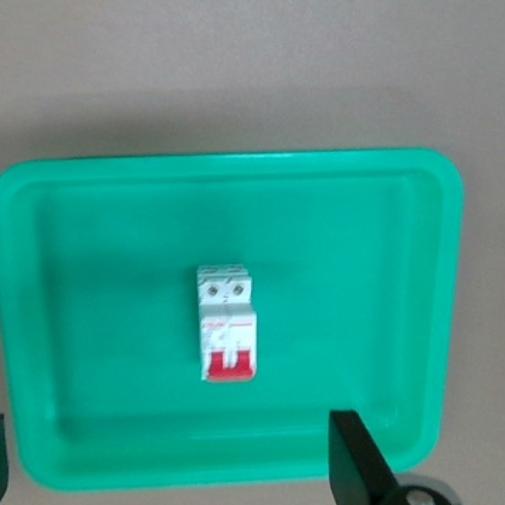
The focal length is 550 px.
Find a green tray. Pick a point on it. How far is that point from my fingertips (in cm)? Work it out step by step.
Where the fingertips would meet: at (167, 421), depth ≈ 16.4 cm
Green tray: at (343, 237), depth ≈ 41.5 cm
Ahead = object depth - fingertip depth = 41.5 - 16.4 = 25.1 cm
Right of the fingertips ≈ 11.7 cm
Down from the fingertips ≈ -4.8 cm
Total distance = sqrt(ahead^2 + right^2 + down^2) = sqrt(25.1^2 + 11.7^2 + (-4.8)^2) = 28.1 cm
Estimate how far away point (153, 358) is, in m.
0.433
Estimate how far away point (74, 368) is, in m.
0.432
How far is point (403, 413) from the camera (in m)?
0.449
